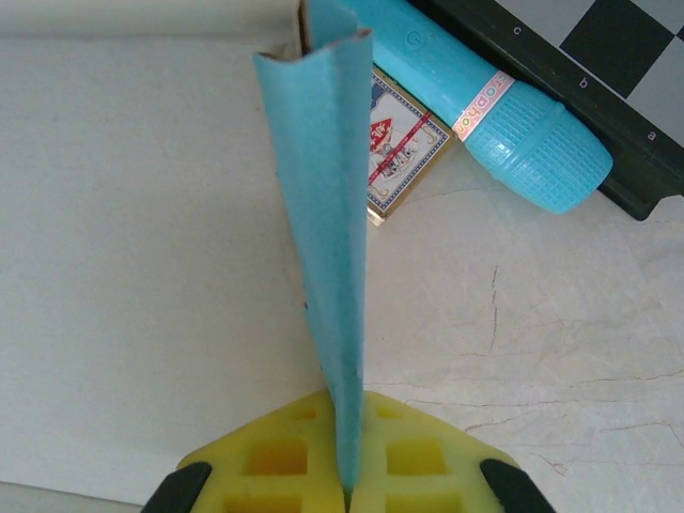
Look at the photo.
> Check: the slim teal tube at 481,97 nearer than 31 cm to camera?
Yes.
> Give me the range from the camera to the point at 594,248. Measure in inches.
Around 9.1 in.
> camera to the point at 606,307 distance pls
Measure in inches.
Around 9.0 in.
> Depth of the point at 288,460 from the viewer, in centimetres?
Around 7.2 cm.
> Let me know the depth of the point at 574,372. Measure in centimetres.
Around 22.6 cm.
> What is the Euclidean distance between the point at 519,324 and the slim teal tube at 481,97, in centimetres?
Around 11.9 cm.
